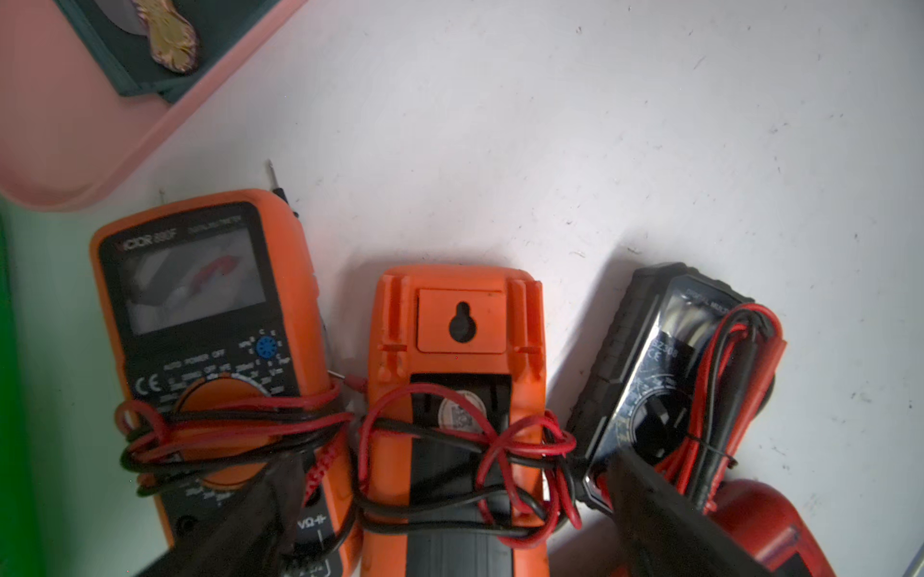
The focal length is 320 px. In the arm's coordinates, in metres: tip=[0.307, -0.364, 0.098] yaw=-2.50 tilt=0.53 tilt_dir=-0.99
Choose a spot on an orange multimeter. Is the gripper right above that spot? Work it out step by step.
Orange multimeter: at (207, 285)
Spot straight below the gripper: (453, 423)
Gap right in the image ≈ -0.104 m
Gap up in the image ≈ 0.051 m
Image right, in the arm's axes = (cos(yaw), sin(yaw)) = (cos(-2.50), sin(-2.50)) = (-0.801, -0.598)
Image up, in the arm's axes = (-sin(yaw), cos(yaw)) = (0.598, -0.801)
Move = gap right × image right + gap up × image up = -0.104 × (-0.801, -0.598) + 0.051 × (0.598, -0.801) = (0.114, 0.021) m
Goal = tip + move = (0.307, -0.364) + (0.114, 0.021) = (0.421, -0.343) m
Distance to move = √(0.114² + 0.021²) = 0.116 m
Lined up (within 0.02 m)? 0.116 ≥ 0.02, so no
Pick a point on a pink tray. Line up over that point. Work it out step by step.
Pink tray: at (78, 135)
Spot straight below the gripper: (453, 423)
Gap right in the image ≈ -0.200 m
Gap up in the image ≈ 0.128 m
Image right, in the arm's axes = (cos(yaw), sin(yaw)) = (cos(-2.50), sin(-2.50)) = (-0.801, -0.598)
Image up, in the arm's axes = (-sin(yaw), cos(yaw)) = (0.598, -0.801)
Move = gap right × image right + gap up × image up = -0.200 × (-0.801, -0.598) + 0.128 × (0.598, -0.801) = (0.237, 0.017) m
Goal = tip + move = (0.307, -0.364) + (0.237, 0.017) = (0.544, -0.347) m
Distance to move = √(0.237² + 0.017²) = 0.238 m
Lined up before moving (within 0.02 m)? 0.238 ≥ 0.02, so no
